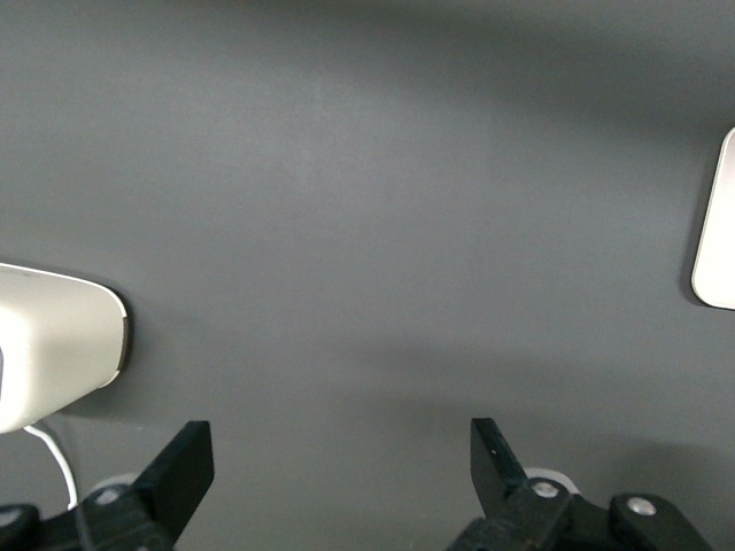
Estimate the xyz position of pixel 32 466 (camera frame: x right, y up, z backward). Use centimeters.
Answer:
(-45.2, -24.9, -59.0)

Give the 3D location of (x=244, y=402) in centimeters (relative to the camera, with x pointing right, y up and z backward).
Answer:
(-16.4, -15.7, -57.2)

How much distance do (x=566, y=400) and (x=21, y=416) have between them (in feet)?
1.96

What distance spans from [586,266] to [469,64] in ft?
0.92

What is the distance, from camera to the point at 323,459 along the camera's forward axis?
0.58 meters

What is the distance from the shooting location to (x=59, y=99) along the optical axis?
1.748ft

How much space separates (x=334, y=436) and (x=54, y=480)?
15.09 inches

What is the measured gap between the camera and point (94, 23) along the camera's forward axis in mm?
522

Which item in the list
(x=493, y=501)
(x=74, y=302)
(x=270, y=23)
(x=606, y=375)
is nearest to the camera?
(x=493, y=501)

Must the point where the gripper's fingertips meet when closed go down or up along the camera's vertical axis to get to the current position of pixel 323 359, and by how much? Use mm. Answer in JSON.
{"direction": "down", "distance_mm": 38}

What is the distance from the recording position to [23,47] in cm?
52.7

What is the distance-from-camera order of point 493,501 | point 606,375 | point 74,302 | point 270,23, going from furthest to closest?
point 606,375
point 270,23
point 74,302
point 493,501

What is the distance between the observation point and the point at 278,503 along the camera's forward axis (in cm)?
58.8

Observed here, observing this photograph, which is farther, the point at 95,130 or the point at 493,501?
the point at 95,130

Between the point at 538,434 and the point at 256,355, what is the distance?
0.37m

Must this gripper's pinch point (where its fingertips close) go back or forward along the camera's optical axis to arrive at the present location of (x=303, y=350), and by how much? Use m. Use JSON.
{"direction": "forward", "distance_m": 0.398}

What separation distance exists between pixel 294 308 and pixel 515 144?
332mm

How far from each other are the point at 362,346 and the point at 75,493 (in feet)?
1.43

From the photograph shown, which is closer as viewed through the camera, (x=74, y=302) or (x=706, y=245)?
(x=74, y=302)

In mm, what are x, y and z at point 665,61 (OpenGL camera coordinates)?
(341, 254, -511)

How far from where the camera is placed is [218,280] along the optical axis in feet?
1.82

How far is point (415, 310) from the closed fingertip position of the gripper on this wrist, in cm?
39.5

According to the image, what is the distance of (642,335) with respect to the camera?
21.63 inches

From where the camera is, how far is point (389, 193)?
53.7 cm

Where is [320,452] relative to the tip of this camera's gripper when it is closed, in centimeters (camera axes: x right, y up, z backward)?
(-5.5, -16.2, -41.3)

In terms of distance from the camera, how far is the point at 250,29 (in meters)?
0.52

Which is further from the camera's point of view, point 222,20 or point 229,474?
point 229,474
